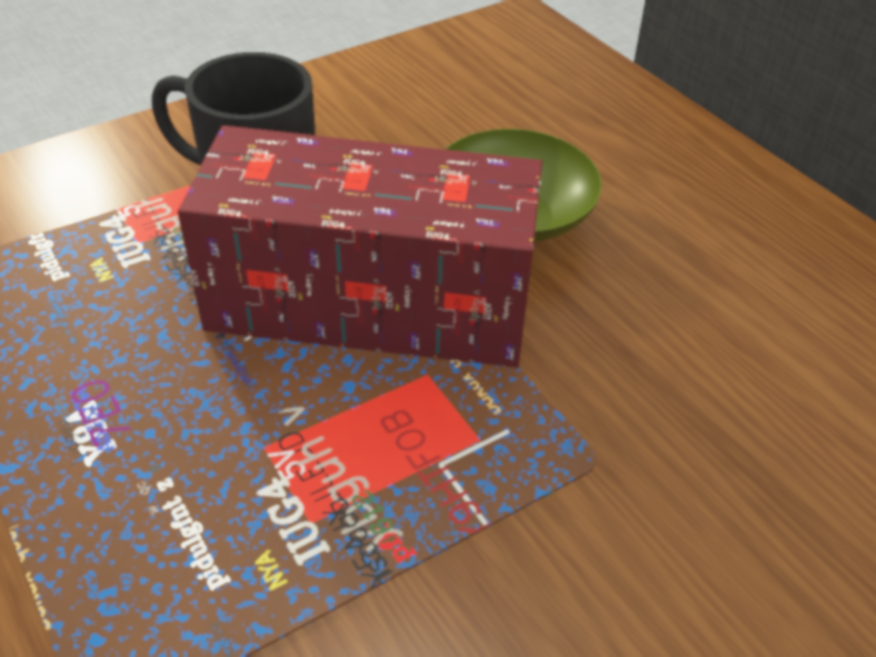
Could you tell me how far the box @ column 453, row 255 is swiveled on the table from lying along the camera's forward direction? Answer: Approx. 83°
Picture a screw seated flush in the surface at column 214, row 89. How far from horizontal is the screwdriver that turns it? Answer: Approx. 1°
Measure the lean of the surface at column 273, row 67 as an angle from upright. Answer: Approx. 0°
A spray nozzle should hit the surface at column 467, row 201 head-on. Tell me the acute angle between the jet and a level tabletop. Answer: Approx. 90°
